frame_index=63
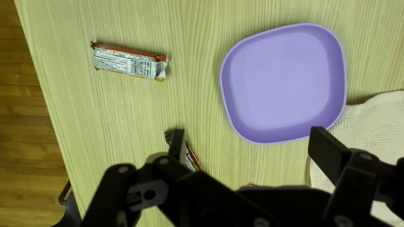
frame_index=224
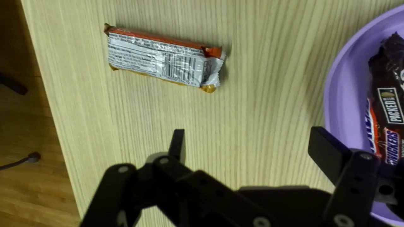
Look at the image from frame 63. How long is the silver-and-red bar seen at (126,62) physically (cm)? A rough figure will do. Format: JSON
{"estimate_cm": 11}

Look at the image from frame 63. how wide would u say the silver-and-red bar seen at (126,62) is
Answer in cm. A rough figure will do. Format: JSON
{"estimate_cm": 4}

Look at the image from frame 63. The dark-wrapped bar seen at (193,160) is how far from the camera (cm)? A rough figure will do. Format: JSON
{"estimate_cm": 44}

